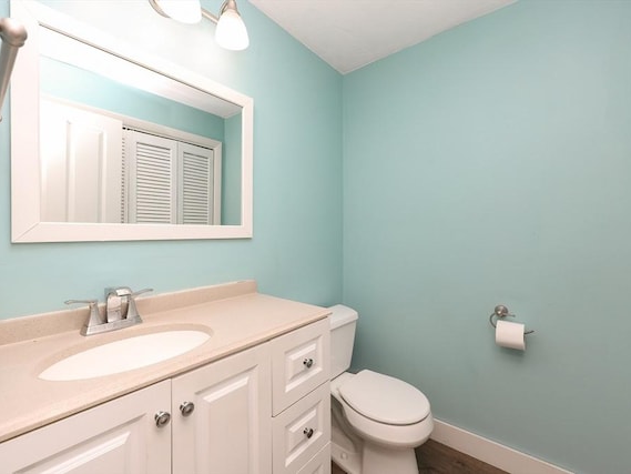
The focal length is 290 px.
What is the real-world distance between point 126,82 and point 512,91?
66.0 inches

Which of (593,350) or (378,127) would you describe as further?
(378,127)

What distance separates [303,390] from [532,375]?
1.13 m

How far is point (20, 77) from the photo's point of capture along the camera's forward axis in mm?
833

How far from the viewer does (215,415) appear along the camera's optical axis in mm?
761

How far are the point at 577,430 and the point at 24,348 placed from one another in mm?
2062

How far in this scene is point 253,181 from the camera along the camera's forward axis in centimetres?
144

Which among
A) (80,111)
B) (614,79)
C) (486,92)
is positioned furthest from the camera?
(486,92)

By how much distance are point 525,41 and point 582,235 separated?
3.07ft

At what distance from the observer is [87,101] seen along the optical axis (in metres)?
0.98

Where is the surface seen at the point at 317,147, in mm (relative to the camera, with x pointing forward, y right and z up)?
(1827, 14, 563)

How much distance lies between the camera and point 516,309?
1.41 m

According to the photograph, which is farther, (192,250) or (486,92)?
(486,92)

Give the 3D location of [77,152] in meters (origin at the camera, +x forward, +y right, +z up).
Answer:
(0.95, -0.77, 0.27)

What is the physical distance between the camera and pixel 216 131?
1.33m

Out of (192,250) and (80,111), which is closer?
(80,111)

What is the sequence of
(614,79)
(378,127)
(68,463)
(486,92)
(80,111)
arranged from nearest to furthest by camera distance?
(68,463) → (80,111) → (614,79) → (486,92) → (378,127)

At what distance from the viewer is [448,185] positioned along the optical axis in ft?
5.23

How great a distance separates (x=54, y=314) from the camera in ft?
2.89

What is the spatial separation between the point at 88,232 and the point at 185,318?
1.38ft

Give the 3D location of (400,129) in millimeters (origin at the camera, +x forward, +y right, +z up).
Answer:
(1766, 518, 653)

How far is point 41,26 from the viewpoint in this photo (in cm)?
87

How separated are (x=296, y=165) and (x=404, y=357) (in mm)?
1318
